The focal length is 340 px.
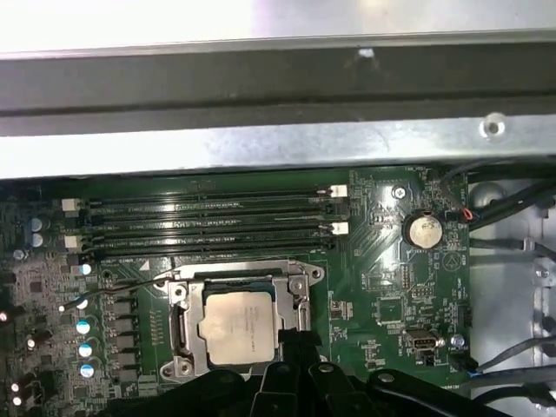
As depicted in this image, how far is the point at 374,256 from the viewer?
21.3 centimetres

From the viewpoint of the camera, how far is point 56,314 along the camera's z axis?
20.9 centimetres

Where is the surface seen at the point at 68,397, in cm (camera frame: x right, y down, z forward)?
(-13.1, 11.5, 21.2)

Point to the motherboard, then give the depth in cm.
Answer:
(382,261), 21.3 cm

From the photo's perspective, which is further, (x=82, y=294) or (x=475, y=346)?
(x=475, y=346)

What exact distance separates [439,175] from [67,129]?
206 mm

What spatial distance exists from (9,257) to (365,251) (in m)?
0.22

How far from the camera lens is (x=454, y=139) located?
60mm

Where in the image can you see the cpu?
[241,324]

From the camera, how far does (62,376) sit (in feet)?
0.69

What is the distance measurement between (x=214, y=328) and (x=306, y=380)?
10.2cm

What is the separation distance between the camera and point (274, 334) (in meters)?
0.21

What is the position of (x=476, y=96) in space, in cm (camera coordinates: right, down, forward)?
(3.4, -2.0, 5.9)

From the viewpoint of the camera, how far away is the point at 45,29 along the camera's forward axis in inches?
8.30

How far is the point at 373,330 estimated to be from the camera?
0.708 feet

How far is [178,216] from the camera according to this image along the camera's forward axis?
0.21 meters

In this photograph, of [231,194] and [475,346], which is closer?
[231,194]

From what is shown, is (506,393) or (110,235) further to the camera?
(506,393)

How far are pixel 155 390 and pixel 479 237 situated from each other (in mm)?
234
